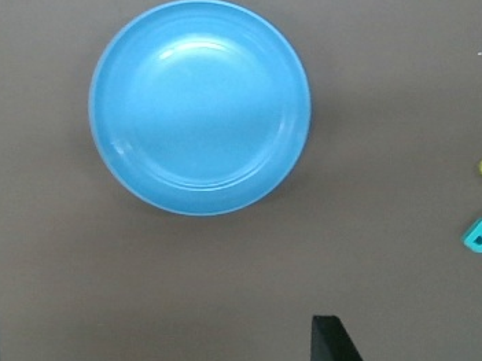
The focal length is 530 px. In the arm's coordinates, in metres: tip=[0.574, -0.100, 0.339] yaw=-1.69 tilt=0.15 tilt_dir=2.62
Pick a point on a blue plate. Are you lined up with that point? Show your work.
Blue plate: pixel (202, 96)
Where the gripper would land: (199, 112)
Error right in the picture ≈ 0.002 m
Error up in the picture ≈ 0.014 m
Picture right, in the arm's axes = (cos(yaw), sin(yaw)) = (cos(-1.69), sin(-1.69)) = (-0.119, -0.993)
Picture up, in the arm's axes = (-sin(yaw), cos(yaw)) = (0.993, -0.119)
Move = error right × picture right + error up × picture up = 0.002 × (-0.119, -0.993) + 0.014 × (0.993, -0.119) = (0.014, -0.004) m
New position = tip + move = (0.574, -0.100) + (0.014, -0.004) = (0.588, -0.104) m
Length of the move = √(0.014² + (-0.004)²) = 0.015 m
Lined up (within 0.02 m)? 0.015 < 0.02, so yes
